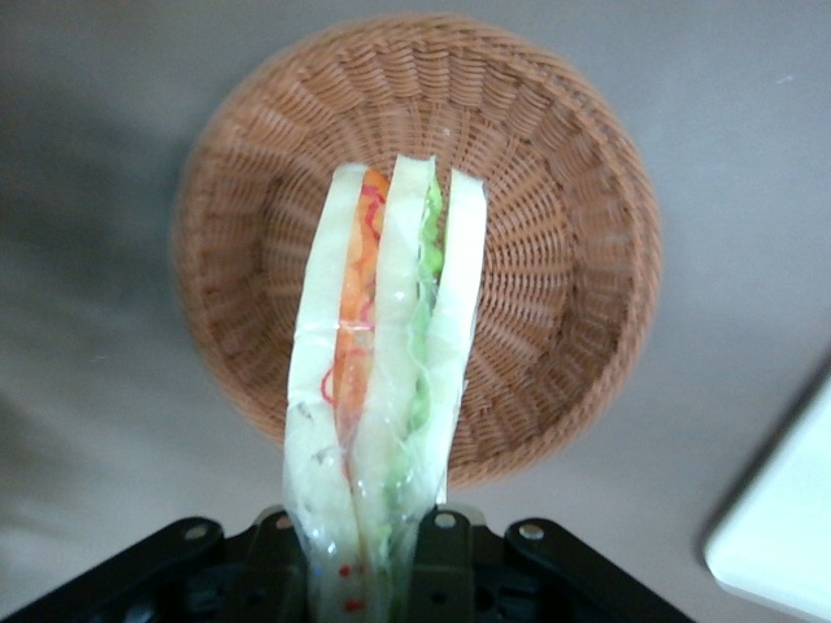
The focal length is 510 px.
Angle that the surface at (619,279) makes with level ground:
60 degrees
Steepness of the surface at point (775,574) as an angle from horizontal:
1 degree
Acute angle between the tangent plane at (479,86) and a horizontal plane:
58 degrees
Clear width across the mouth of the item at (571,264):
10.4in
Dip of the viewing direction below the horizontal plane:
72 degrees
